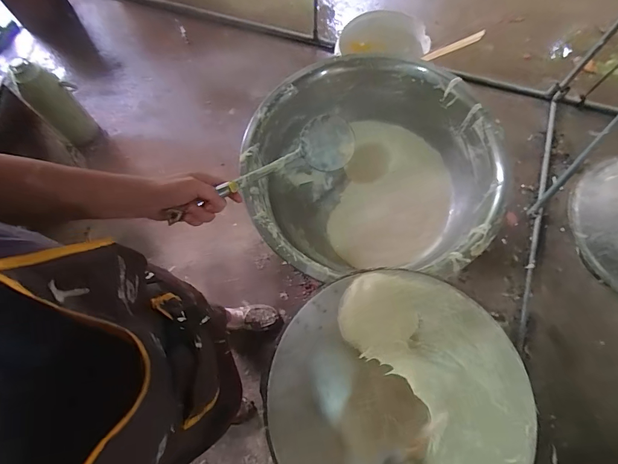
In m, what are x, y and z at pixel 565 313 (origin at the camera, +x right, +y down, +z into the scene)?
(0.952, 0.301, 1.369)

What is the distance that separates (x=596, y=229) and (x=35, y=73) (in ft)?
6.818

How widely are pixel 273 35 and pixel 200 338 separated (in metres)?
1.811

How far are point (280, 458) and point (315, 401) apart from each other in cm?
9.6

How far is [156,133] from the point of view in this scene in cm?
177.0

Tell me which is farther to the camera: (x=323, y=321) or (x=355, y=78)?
(x=355, y=78)

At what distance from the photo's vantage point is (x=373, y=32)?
44.56 inches

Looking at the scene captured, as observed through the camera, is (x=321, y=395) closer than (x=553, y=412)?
Yes

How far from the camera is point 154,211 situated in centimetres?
48.6

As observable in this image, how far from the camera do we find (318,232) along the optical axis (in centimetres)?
91.6

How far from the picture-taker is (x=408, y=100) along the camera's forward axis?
36.62 inches

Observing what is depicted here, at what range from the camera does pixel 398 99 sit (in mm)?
935

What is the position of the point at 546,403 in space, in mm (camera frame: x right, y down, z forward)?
(839, 607, 1302)

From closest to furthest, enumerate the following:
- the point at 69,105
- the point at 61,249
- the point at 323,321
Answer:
1. the point at 61,249
2. the point at 323,321
3. the point at 69,105

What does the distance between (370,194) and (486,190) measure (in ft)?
0.871

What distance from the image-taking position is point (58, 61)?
78.26 inches

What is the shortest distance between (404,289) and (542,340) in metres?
1.070

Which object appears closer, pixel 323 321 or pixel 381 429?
pixel 381 429

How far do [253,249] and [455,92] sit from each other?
3.116 feet

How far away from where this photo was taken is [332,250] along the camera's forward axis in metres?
0.898

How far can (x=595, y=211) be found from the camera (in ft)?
3.874

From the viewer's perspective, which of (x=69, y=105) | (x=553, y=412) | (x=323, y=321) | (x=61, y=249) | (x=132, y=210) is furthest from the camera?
(x=69, y=105)

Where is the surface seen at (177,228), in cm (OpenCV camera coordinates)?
(-55.3, -1.6, 154.6)
